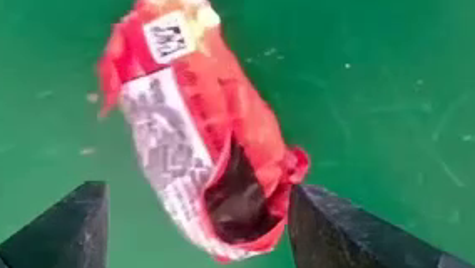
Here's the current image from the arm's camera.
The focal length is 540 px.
**Planning a pinch grasp: is the orange-wrapped candy near (221,166) narrower than the 1.7 cm finger gap? Answer in JSON.**
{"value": false}

**Let me know the depth of the orange-wrapped candy near (221,166). Measure in centimetres. Answer in JSON.**
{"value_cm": 11.7}

